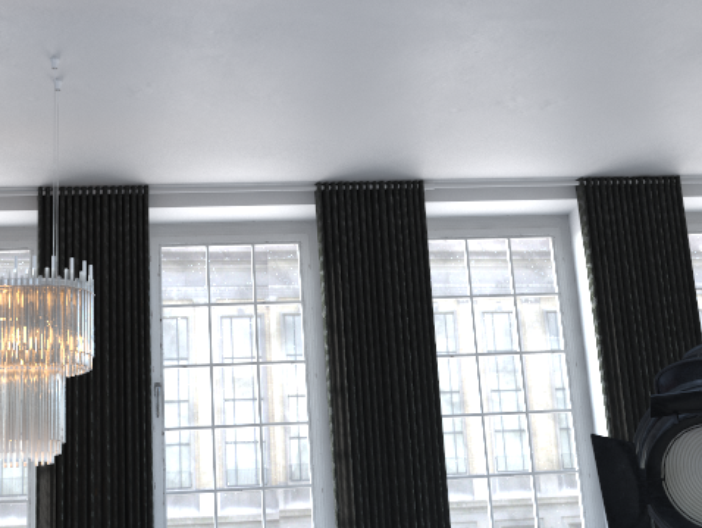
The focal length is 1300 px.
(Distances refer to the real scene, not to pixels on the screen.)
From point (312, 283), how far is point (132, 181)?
1.23 m

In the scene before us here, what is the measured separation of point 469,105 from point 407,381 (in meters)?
1.70

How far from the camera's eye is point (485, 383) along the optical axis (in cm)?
766

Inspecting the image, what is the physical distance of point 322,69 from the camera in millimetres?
5646

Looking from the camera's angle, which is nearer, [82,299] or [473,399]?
[82,299]

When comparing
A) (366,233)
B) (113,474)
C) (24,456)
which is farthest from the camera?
(366,233)

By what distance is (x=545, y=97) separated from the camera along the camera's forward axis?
6.19 meters

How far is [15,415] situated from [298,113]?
6.71 feet

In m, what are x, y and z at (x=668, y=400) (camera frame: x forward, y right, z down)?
(2.01, 0.48, 0.21)

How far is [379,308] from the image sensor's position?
7.24 metres

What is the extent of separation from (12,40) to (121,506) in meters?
2.70

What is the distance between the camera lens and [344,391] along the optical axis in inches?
279

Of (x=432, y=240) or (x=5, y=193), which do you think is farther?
(x=432, y=240)

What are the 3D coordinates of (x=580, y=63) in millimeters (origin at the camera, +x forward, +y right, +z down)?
(5783, 1029, -894)

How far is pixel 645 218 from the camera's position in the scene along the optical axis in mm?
7560

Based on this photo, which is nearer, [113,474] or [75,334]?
[75,334]

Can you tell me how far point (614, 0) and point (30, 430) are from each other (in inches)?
111

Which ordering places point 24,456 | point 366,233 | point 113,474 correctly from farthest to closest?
point 366,233 → point 113,474 → point 24,456

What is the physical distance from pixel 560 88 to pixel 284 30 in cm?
154

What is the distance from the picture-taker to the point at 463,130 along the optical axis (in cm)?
659

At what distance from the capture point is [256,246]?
25.0 ft

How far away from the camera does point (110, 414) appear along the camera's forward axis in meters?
6.89

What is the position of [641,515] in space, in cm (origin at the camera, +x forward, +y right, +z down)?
(212, 46, 40)
